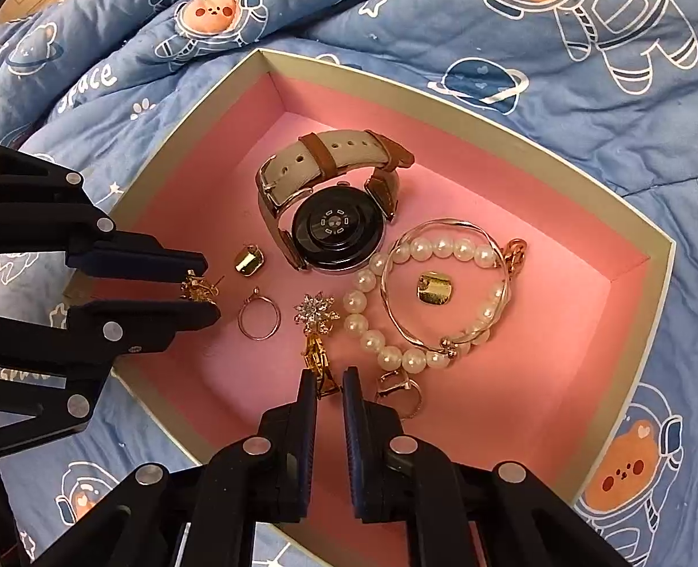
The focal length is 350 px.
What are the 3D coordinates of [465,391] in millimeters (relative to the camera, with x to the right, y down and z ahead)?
(46, 42, 128)

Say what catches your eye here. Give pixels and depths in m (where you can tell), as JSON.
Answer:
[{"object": "watch", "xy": [331, 200], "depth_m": 0.149}, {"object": "pearl bracelet", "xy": [414, 361]}, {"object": "gold flower earring", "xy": [196, 290], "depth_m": 0.132}, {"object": "pink-lined box", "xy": [641, 268]}, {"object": "thin ring", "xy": [258, 322]}, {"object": "snowflake charm", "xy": [314, 312], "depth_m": 0.135}]

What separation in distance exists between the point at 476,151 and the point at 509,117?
0.211 ft

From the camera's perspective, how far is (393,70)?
175 mm

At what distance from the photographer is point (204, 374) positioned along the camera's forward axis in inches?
5.68

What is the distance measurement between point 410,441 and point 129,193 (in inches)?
5.46

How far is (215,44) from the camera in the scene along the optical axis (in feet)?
0.593

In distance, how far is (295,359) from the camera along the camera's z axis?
0.141m

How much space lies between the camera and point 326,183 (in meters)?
0.160

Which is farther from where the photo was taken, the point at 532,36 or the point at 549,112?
the point at 549,112

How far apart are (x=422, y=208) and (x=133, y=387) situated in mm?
135

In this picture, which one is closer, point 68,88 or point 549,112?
point 549,112

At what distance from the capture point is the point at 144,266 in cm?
11.8

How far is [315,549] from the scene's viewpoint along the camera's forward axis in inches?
3.07

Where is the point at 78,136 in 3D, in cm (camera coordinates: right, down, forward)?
(-19.5, -10.9, 18.3)

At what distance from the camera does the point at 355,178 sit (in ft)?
0.518

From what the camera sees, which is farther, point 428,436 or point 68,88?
point 68,88

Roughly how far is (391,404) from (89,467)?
6.57 inches
